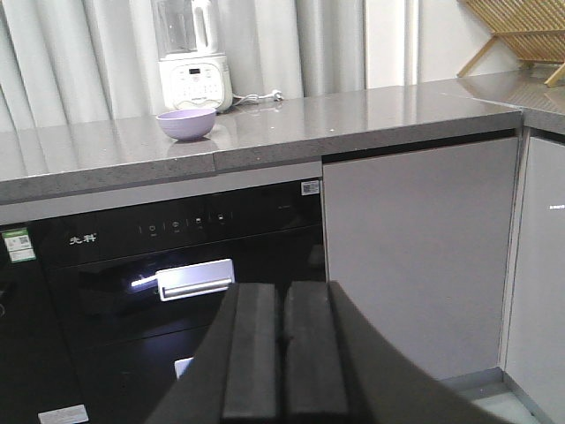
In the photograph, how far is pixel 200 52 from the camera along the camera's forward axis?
1286 mm

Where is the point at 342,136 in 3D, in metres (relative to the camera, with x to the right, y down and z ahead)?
(0.130, -0.129, 0.915)

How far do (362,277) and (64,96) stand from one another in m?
1.094

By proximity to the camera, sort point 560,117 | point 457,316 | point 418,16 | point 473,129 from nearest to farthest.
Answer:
1. point 560,117
2. point 473,129
3. point 457,316
4. point 418,16

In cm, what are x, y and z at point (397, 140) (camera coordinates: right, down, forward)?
(25.0, -12.4, 93.9)

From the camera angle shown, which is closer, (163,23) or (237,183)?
(237,183)

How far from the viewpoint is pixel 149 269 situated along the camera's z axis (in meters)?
0.948

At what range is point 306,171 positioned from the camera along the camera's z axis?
94.2 centimetres

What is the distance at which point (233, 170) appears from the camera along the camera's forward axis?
90.9cm

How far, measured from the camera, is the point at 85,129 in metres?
1.300

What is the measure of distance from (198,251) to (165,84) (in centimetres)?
56.9

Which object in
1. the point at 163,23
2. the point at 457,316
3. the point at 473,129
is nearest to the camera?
the point at 473,129

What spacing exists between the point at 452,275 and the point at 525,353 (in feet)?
0.902

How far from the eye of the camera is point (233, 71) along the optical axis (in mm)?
1458

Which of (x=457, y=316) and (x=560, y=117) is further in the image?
(x=457, y=316)

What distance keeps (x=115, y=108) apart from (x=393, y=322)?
106.9 centimetres

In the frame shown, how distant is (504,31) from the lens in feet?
4.895

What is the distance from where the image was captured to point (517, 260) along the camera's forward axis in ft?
3.556

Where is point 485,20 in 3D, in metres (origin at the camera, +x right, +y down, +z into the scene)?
(0.706, -0.611, 1.517)

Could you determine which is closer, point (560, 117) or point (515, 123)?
point (560, 117)

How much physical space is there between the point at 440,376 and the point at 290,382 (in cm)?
128.7

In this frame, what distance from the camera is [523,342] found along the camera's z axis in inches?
43.85

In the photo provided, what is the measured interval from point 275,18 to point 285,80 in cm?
19.7
